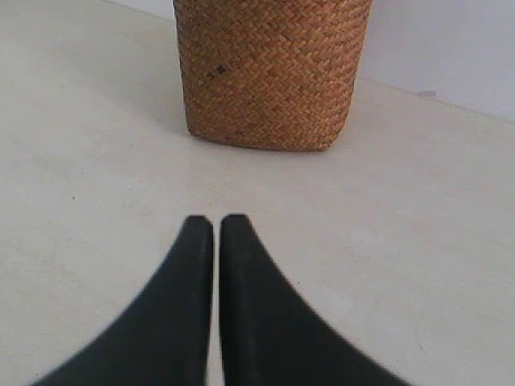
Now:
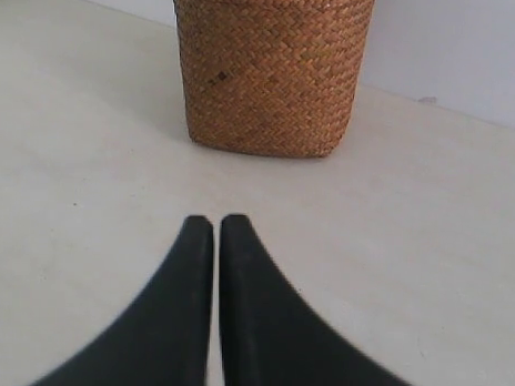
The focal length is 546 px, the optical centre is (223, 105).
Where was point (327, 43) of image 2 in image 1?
[327, 36]
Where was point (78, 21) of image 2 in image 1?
[76, 15]
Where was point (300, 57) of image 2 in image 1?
[299, 50]
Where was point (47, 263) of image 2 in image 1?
[45, 257]
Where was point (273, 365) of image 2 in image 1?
on the gripper
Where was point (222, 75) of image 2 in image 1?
[221, 69]
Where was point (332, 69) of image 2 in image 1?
[331, 62]
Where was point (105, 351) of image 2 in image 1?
on the gripper
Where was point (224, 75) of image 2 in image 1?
[223, 69]
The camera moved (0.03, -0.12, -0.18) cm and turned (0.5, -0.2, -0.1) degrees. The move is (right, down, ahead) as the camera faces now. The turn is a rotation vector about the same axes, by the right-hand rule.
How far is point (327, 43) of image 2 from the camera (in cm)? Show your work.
Same point in image 1: (327, 36)
Lens distortion: small
Corrected for the turn = (327, 36) rotated by (-0.5, 0.2, 0.1) degrees = (329, 41)
Disparity in x = 329 - 327 = 2 px, too small to triangulate
Depth ~ 52.7 cm
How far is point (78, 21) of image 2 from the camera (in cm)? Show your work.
Same point in image 1: (76, 15)
Lens distortion: small
Corrected for the turn = (76, 15) rotated by (-0.5, 0.2, 0.1) degrees = (78, 20)
Disparity in y = 20 - 21 = -1 px, too small to triangulate
Depth ~ 97.8 cm
